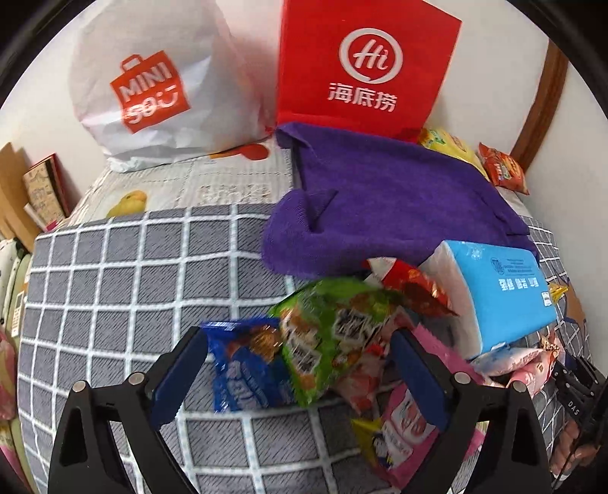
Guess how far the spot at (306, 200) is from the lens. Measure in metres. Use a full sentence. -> From the lens, the spot at (306, 200) is about 0.186 metres away.
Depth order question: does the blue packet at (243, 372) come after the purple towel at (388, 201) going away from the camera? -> no
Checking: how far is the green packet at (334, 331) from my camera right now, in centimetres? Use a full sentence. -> The green packet at (334, 331) is at a depth of 10.6 centimetres.
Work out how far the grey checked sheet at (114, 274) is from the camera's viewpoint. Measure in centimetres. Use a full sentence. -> The camera sees the grey checked sheet at (114, 274) at a depth of 15.5 centimetres.
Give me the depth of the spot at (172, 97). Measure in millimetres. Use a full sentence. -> The camera sees the spot at (172, 97) at a depth of 182 millimetres.
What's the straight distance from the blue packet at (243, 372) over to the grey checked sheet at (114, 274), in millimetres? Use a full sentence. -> The real-world distance between the blue packet at (243, 372) and the grey checked sheet at (114, 274) is approximately 143 millimetres.
